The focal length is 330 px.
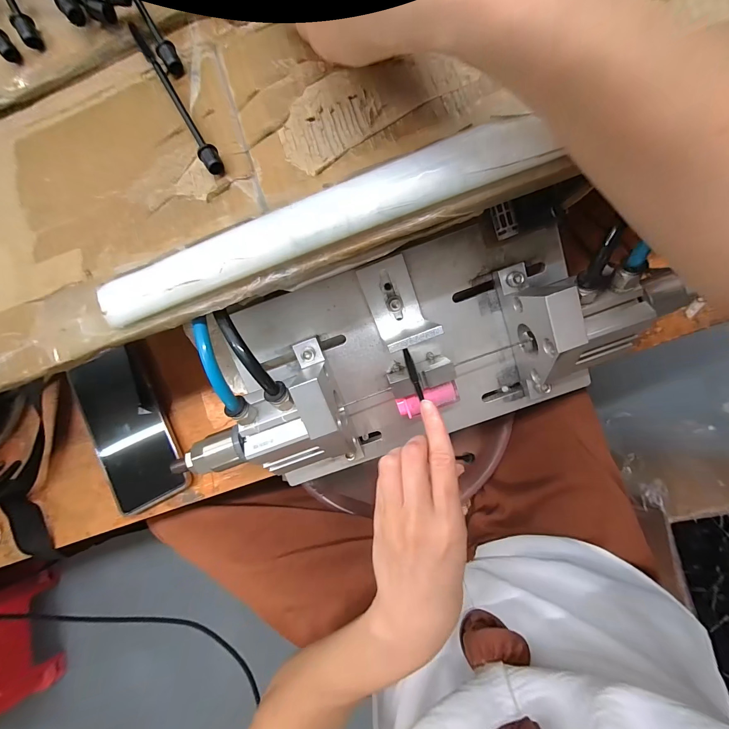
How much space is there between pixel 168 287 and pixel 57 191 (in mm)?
108

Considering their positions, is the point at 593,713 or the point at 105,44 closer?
the point at 593,713

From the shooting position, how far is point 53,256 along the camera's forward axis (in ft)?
0.656

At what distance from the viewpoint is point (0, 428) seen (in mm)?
344

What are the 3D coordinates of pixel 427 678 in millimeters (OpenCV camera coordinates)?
(56, 278, 290)

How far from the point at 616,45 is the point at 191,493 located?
40.1cm

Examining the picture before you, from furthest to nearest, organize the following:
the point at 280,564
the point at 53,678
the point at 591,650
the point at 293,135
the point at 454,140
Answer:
the point at 53,678 > the point at 280,564 > the point at 591,650 > the point at 293,135 > the point at 454,140

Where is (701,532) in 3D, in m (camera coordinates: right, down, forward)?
(0.621, 0.309, 0.602)

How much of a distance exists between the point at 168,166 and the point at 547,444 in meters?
0.475

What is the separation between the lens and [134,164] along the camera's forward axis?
196 millimetres

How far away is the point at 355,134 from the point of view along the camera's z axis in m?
0.182

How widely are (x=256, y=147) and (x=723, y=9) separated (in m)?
0.244

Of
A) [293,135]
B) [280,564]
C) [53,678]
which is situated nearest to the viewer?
[293,135]

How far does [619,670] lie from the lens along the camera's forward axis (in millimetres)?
254

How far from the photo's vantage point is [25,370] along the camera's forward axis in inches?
7.92

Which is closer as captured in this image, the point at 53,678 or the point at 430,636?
the point at 430,636

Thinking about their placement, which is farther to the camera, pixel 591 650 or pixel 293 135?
pixel 591 650

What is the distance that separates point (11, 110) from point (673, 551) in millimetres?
885

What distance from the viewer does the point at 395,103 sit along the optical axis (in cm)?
17.9

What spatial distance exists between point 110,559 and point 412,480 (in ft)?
5.393

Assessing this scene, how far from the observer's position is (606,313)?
211 mm

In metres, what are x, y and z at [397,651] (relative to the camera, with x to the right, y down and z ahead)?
(0.022, 0.187, 0.213)

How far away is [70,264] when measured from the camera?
19.8cm
